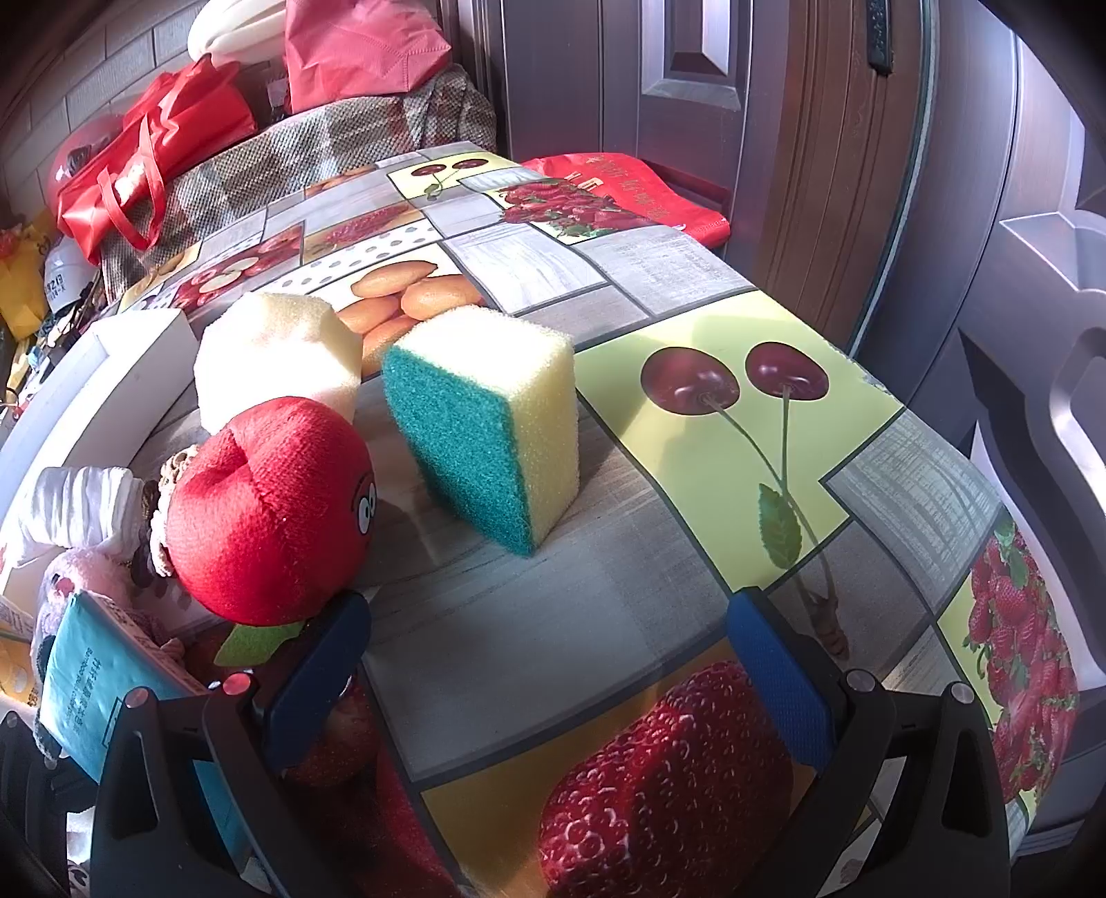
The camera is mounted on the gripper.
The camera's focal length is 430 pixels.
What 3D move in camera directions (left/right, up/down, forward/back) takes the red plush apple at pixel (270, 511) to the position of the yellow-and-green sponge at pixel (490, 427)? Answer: 5.0 cm right, 1.8 cm up, 0.6 cm forward.
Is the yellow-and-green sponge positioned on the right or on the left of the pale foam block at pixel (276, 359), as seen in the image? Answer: Right.
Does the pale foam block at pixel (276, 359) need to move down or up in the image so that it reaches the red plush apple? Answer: Down.
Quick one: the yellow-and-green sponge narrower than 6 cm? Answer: Yes.
